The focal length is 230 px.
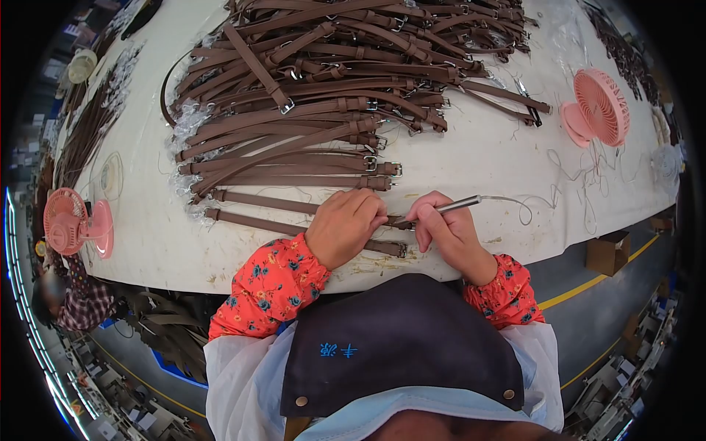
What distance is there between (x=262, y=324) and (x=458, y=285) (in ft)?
1.003

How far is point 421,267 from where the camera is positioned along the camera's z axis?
1.068ft

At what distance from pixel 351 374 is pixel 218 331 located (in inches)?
8.31

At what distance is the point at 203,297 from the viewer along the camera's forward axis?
1.677 feet

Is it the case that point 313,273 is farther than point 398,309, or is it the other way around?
point 313,273

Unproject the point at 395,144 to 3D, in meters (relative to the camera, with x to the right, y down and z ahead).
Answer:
(0.070, -0.118, 0.316)

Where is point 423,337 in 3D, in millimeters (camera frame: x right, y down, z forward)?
(80, 121, 208)

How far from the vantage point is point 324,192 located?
1.088ft

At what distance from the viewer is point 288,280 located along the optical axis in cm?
26.8

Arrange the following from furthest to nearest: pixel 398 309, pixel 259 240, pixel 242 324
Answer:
1. pixel 259 240
2. pixel 242 324
3. pixel 398 309

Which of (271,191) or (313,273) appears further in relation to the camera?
(271,191)

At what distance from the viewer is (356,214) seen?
27.0cm

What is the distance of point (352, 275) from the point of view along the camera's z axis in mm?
335

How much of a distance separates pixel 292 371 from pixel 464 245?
232mm

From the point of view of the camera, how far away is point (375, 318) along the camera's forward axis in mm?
237

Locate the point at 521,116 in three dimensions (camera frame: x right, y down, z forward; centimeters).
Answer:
(30.1, -18.7, 27.2)

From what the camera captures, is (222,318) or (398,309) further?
(222,318)

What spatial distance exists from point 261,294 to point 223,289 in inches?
5.62

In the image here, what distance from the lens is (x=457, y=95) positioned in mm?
295

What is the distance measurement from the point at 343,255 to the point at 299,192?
0.122 meters

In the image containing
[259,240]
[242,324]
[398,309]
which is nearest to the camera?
[398,309]

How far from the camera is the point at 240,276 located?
0.999ft

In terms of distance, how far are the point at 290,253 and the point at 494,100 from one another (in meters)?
0.409
